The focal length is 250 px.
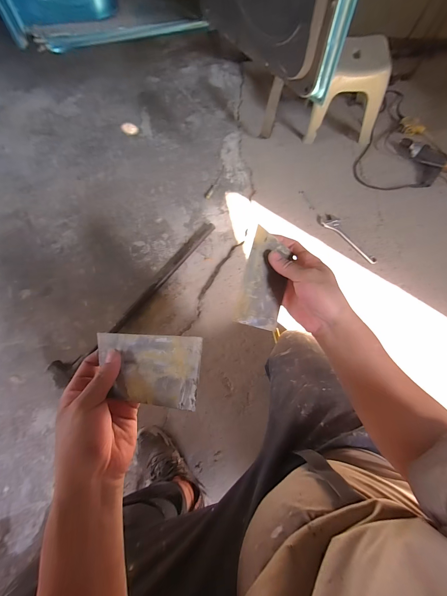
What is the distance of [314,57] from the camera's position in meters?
0.632

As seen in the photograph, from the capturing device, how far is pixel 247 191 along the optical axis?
120.8 cm

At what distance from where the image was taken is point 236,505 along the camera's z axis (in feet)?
1.387

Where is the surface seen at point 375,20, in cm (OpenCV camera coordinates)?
(87.7, -159.8, 139.7)

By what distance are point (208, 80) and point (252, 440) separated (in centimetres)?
194.1

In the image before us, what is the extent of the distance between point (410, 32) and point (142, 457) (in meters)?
2.444

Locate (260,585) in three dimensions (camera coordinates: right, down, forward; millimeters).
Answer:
(37, 288, 247)

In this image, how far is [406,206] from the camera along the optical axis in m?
1.075

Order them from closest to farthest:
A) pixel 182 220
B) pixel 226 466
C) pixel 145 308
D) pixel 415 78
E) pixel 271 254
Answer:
pixel 271 254 → pixel 226 466 → pixel 145 308 → pixel 182 220 → pixel 415 78

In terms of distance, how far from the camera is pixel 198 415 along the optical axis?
831mm

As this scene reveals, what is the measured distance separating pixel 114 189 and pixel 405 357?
1.518m

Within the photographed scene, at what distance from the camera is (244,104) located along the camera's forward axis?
1419mm

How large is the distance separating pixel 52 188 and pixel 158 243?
0.658 m

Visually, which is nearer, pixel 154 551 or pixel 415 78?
pixel 154 551

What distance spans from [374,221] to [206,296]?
32.10 inches

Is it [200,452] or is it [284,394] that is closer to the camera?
[284,394]

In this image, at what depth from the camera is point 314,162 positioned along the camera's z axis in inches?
47.55

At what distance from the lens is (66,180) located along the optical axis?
1262mm

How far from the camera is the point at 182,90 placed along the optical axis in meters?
1.492

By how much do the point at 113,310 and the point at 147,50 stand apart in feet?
5.891

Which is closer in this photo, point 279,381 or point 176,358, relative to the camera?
point 176,358

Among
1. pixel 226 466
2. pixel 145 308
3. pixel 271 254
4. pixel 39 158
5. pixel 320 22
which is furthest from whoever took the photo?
pixel 39 158

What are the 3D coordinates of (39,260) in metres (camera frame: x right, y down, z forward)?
(-0.806, -0.162, 1.089)
